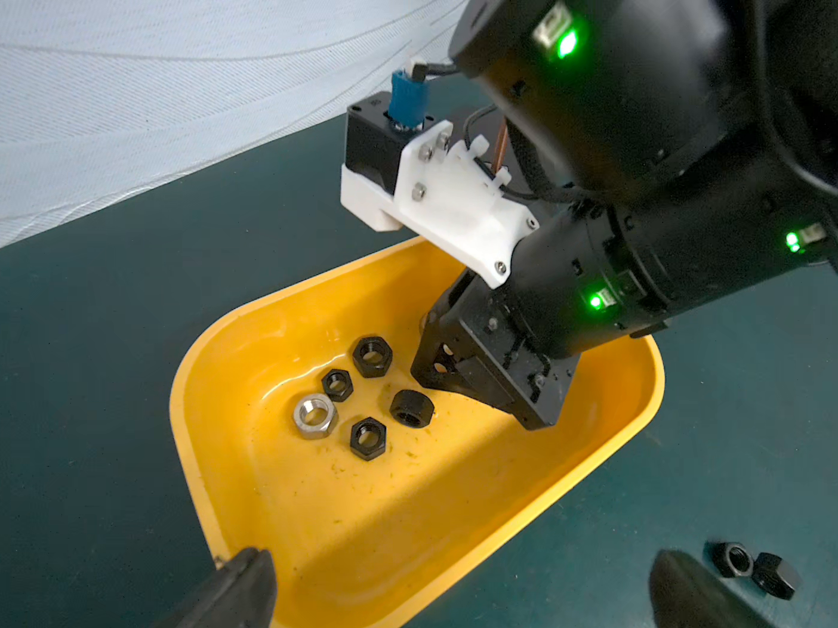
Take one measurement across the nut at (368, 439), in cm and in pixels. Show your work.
Real size ≈ 2.4 cm
Edge pixels: (368, 417), (368, 460)
Apparent size = 460 − 417 = 43 px
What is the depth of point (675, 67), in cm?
9.8
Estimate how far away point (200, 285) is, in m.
0.292
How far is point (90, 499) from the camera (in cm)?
21.5
